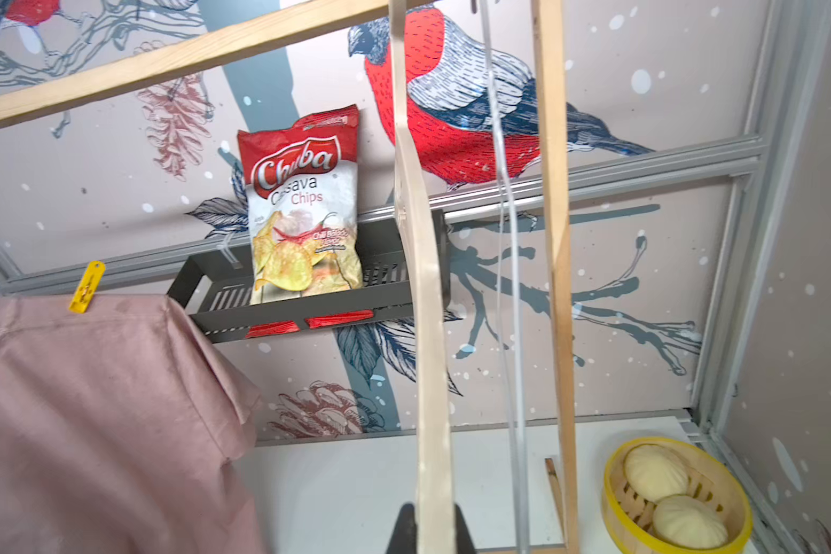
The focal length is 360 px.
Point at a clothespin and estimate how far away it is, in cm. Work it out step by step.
Pixel: (91, 276)
Edge pixels: (75, 312), (99, 261)
Apparent span = √((99 - 75)² + (312 - 261)²) = 56 px
Real span ≈ 5.7 cm
Distance = focal length · real span / apparent span = 360 · 5.7 / 56 = 36.6 cm
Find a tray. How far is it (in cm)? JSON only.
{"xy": [227, 314], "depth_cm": 46.7}
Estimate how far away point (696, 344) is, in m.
0.63
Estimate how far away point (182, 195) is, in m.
0.58
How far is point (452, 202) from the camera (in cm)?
48.5
